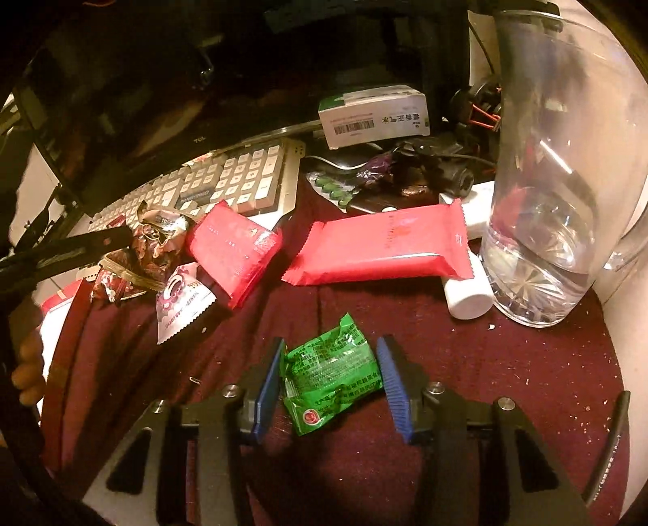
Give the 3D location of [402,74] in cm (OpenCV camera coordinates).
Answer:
(8.1, -22.7, 20.0)

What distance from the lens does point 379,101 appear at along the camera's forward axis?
6.94 inches

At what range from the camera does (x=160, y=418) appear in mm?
56

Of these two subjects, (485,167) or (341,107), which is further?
(341,107)

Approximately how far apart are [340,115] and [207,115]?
18.7 centimetres

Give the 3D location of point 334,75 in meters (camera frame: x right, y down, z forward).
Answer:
(0.005, -0.229, 0.213)

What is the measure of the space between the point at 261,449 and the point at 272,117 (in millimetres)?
329

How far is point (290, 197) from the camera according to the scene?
22.2 cm

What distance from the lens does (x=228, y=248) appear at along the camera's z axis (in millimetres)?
172

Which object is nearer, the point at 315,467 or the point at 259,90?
the point at 315,467

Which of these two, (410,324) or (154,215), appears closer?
(410,324)

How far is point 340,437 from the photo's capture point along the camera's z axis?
10.0cm

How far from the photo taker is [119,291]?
0.202 meters

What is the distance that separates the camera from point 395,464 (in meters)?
0.086

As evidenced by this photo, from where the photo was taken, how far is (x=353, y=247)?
14.7 centimetres

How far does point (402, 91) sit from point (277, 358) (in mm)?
246
